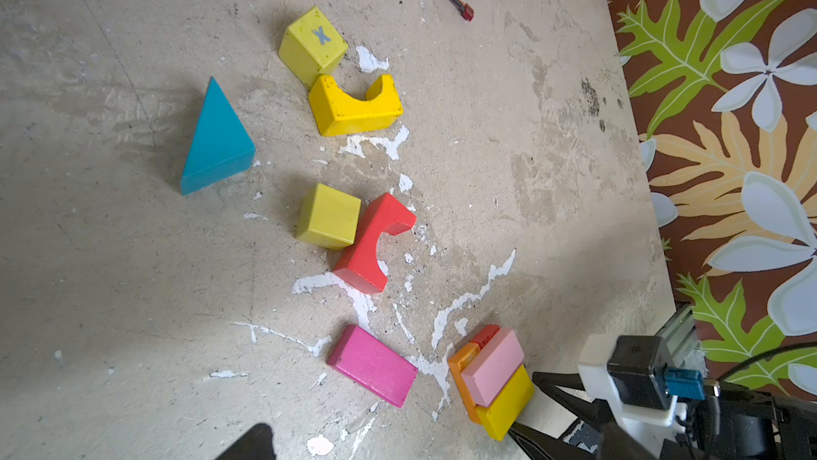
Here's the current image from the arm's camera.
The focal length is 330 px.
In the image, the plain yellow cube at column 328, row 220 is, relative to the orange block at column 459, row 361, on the left.
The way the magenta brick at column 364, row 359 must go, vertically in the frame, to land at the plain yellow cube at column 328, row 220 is up.
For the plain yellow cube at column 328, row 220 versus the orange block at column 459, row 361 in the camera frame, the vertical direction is up.
